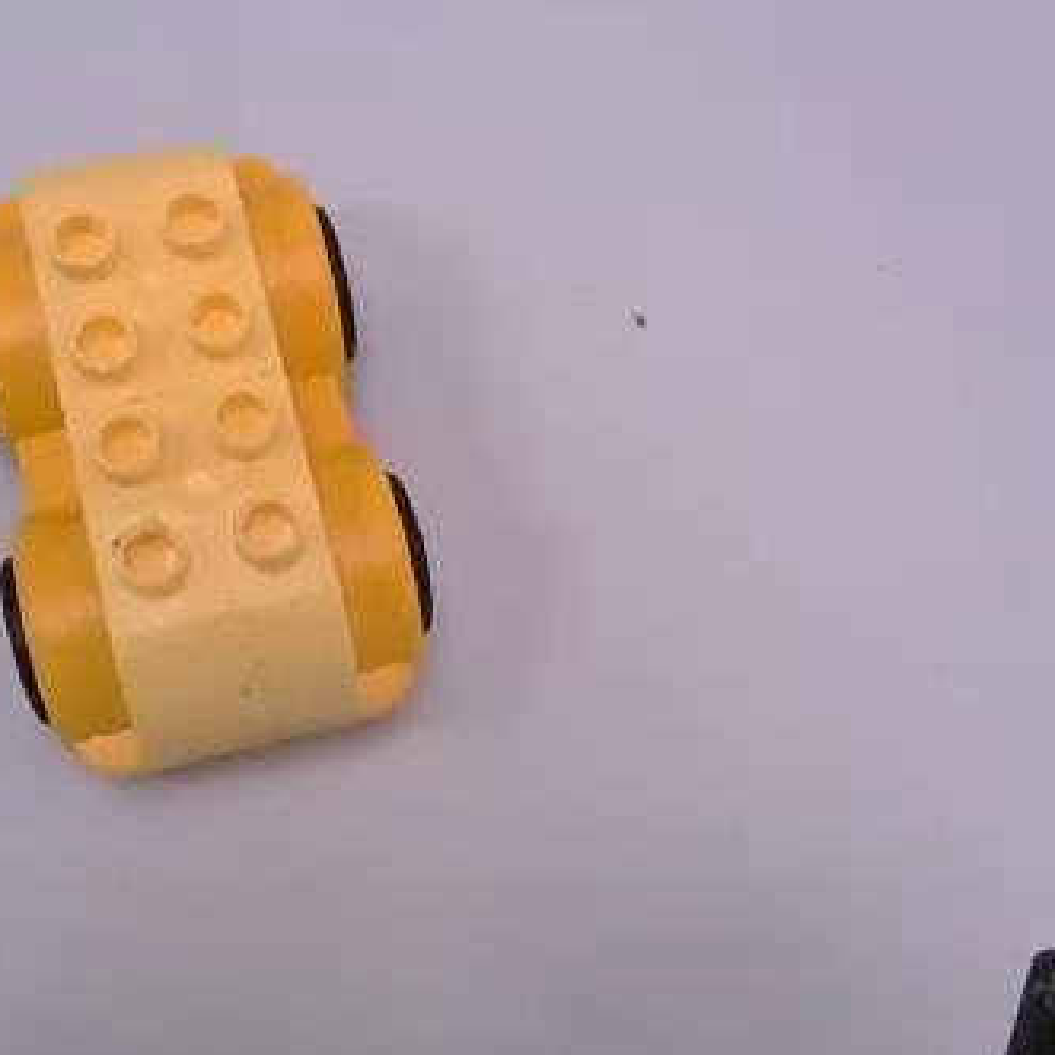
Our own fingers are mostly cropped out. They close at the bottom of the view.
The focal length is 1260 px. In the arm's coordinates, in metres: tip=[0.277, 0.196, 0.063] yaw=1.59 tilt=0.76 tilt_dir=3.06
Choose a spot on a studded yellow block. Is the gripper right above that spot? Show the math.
Studded yellow block: pixel (218, 594)
Spot straight below the gripper: (348, 998)
Offset right in the image ≈ -0.019 m
Offset up in the image ≈ 0.051 m
Image right, in the arm's axes = (cos(yaw), sin(yaw)) = (cos(1.59), sin(1.59)) = (-0.019, 1.000)
Image up, in the arm's axes = (-sin(yaw), cos(yaw)) = (-1.000, -0.019)
Move = offset right × image right + offset up × image up = -0.019 × (-0.019, 1.000) + 0.051 × (-1.000, -0.019) = (-0.051, -0.020) m
Goal = tip + move = (0.277, 0.196) + (-0.051, -0.020) = (0.226, 0.176) m
Length of the move = √((-0.051)² + (-0.020)²) = 0.055 m
Lined up (within 0.02 m)? 0.055 ≥ 0.02, so no
